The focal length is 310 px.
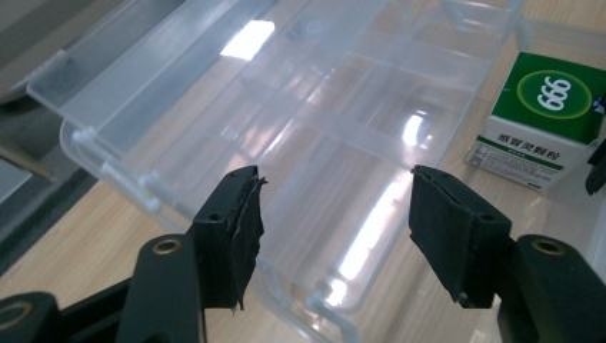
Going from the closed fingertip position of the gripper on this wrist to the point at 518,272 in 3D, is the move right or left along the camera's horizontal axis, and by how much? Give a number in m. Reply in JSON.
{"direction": "right", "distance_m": 0.035}

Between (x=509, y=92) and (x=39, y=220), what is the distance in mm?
1461

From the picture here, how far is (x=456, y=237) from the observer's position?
0.079 m

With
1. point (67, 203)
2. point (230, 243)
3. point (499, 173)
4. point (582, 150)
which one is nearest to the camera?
point (230, 243)

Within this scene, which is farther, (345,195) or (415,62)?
(415,62)

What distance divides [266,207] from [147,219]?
0.142m

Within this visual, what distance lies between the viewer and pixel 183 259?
6.4 cm

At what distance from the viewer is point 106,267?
337 mm

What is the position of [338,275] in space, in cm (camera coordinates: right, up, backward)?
(3.2, -9.8, -29.2)

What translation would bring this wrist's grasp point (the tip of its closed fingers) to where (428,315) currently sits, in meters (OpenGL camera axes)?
(0.097, -0.116, -0.149)

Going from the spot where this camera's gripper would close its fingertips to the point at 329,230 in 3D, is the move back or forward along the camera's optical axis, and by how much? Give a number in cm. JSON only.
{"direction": "forward", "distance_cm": 20.2}

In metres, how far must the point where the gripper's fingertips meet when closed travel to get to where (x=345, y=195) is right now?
0.221

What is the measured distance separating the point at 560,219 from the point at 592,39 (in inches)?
9.68

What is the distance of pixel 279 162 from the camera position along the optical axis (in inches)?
14.45

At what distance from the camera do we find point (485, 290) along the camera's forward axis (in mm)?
76

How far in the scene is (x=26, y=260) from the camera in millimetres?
359

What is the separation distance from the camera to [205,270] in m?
0.074

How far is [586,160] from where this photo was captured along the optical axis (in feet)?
0.787

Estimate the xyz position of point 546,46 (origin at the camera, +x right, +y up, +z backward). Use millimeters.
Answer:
(302, 154, -382)

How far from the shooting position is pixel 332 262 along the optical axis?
0.299m

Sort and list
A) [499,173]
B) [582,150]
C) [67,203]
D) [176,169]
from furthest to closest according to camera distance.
[67,203] → [176,169] → [499,173] → [582,150]

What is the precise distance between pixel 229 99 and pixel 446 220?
1.279 ft

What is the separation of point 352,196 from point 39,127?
5.378ft

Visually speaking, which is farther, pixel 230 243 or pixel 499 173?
pixel 499 173

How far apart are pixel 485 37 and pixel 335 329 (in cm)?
40.4

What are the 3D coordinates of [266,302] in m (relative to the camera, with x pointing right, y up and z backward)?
(-0.035, -0.124, -0.292)
